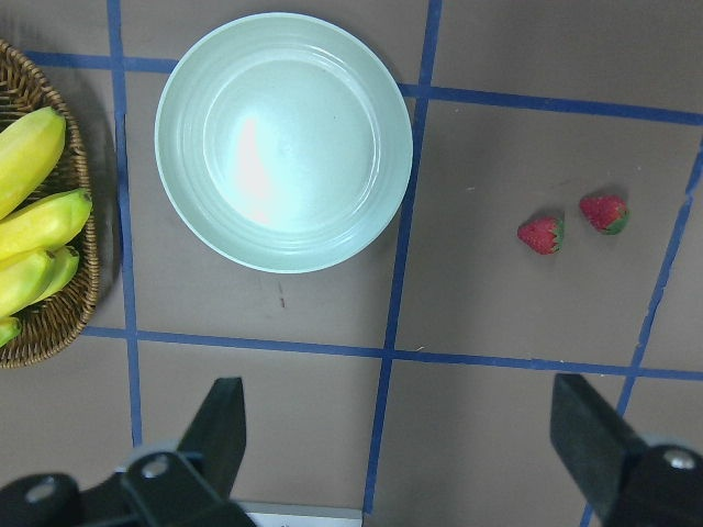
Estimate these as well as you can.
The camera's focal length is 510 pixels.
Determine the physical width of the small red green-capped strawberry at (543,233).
1.4 inches

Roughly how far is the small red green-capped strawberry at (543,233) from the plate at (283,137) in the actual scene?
8.9 inches

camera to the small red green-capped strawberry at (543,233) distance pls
16.6 inches

